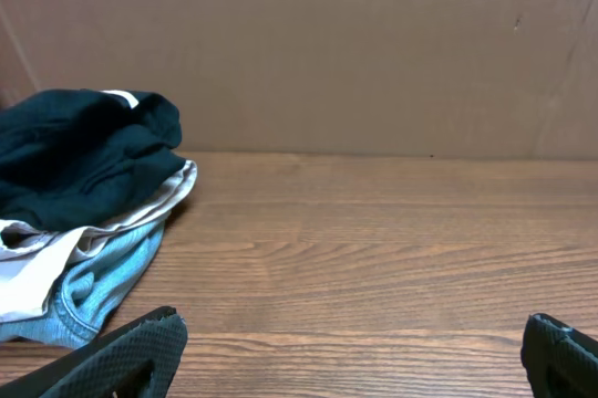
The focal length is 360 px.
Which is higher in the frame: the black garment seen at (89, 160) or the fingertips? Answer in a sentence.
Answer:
In the frame, the black garment seen at (89, 160) appears higher than the fingertips.
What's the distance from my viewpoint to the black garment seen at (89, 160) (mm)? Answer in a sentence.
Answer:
The camera is 311 mm from the black garment seen at (89, 160).
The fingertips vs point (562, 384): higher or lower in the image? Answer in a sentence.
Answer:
The fingertips are higher in the image.
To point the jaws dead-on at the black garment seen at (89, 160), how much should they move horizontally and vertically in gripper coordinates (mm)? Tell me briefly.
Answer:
Move 231 mm to the left and 34 mm down.
